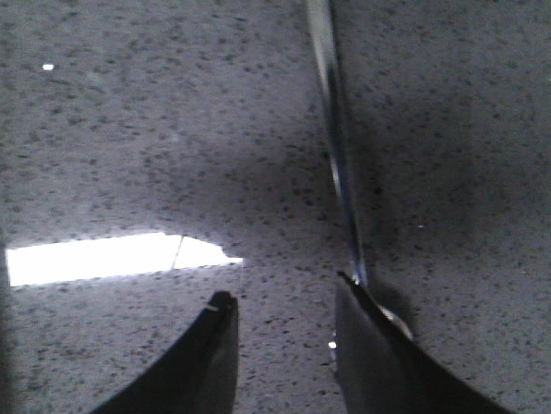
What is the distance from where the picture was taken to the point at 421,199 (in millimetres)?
191

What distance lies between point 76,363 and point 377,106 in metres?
0.168

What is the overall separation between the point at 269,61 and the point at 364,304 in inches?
4.54

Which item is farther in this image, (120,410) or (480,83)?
(480,83)

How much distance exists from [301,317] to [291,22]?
12.2 cm

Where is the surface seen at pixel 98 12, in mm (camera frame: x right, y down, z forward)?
(-69, -76, 178)

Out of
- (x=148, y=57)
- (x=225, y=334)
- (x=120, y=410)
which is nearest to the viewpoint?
(x=120, y=410)

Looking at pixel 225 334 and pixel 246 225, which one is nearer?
pixel 225 334

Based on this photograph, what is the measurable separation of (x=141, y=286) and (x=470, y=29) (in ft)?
0.560

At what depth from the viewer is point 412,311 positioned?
19.9 cm

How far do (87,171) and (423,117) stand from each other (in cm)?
13.9

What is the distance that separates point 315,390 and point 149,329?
78 mm

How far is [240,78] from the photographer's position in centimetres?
18.2

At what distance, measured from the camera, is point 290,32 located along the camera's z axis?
0.180 meters

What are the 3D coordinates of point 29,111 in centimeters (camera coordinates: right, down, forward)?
(-9.8, -3.8, 18.3)

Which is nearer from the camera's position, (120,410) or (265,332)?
(120,410)

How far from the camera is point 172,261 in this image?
0.634 ft

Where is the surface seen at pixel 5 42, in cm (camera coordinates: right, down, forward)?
(-10.5, -6.4, 17.9)

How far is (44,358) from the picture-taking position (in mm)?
198

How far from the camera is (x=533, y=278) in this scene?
197mm

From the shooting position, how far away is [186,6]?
0.585 ft

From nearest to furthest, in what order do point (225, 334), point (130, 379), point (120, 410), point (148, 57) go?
point (120, 410) < point (225, 334) < point (148, 57) < point (130, 379)

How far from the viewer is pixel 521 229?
19.4 centimetres
